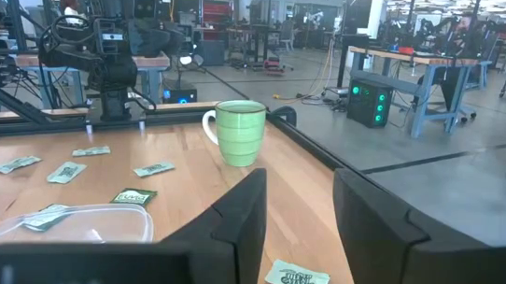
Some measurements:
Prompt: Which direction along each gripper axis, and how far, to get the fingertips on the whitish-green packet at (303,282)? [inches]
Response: 0.9 right, 7.4 down and 5.4 forward

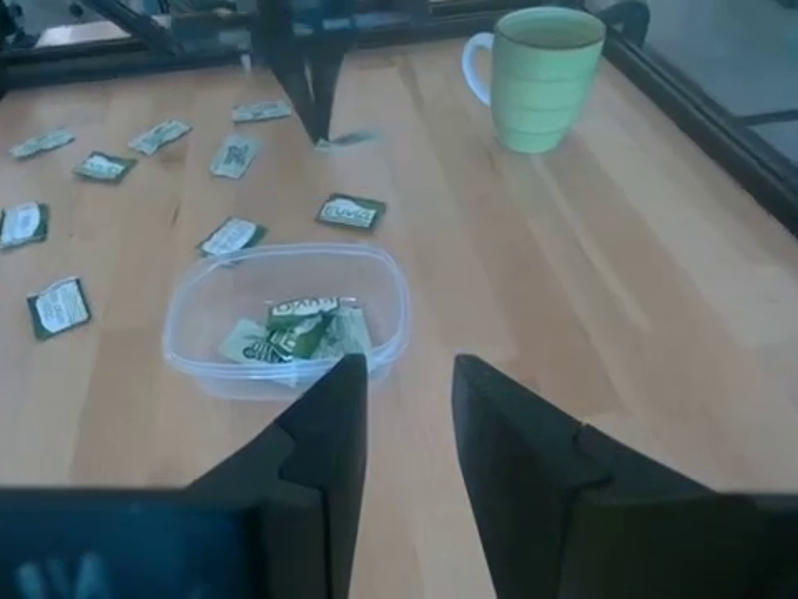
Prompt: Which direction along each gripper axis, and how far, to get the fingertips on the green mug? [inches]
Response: 5.4 right, 3.7 up and 14.8 forward

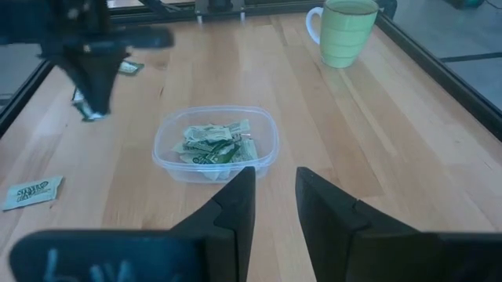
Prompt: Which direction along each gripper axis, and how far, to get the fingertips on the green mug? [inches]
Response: 5.6 right, 3.9 up and 13.6 forward

